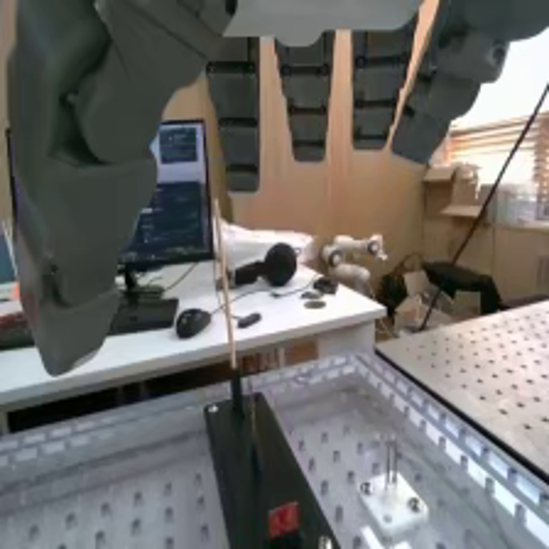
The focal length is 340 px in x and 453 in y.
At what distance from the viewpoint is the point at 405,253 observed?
324.5 centimetres

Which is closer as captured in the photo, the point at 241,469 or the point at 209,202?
the point at 241,469

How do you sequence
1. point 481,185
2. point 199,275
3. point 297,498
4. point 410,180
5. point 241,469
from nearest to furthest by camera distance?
point 297,498 → point 241,469 → point 199,275 → point 481,185 → point 410,180

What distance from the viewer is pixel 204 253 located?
1018 mm

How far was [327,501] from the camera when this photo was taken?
26.5 cm

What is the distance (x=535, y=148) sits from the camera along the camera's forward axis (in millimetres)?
2302

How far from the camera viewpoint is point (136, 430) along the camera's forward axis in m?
0.358

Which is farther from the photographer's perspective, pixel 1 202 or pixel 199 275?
pixel 1 202

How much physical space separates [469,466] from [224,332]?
56.5 centimetres

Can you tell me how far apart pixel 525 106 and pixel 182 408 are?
295.3cm

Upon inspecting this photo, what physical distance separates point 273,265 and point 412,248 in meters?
2.589

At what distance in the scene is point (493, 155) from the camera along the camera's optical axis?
265.3 cm

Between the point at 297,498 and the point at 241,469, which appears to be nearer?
the point at 297,498

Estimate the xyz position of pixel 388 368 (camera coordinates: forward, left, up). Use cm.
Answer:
(43.9, -14.5, -9.4)

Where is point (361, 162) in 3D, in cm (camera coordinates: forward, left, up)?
(295.5, -73.5, 73.2)

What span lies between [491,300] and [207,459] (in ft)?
7.557

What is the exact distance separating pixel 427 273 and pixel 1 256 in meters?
2.852

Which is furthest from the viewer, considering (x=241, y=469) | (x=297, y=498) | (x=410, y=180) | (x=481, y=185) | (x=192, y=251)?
(x=410, y=180)

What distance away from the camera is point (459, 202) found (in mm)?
2841

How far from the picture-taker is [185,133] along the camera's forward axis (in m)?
1.003

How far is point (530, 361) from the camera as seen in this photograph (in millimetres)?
433

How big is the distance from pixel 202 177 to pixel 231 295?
11.10 inches

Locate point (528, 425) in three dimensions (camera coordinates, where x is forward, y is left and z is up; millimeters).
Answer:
(328, -246, -113)
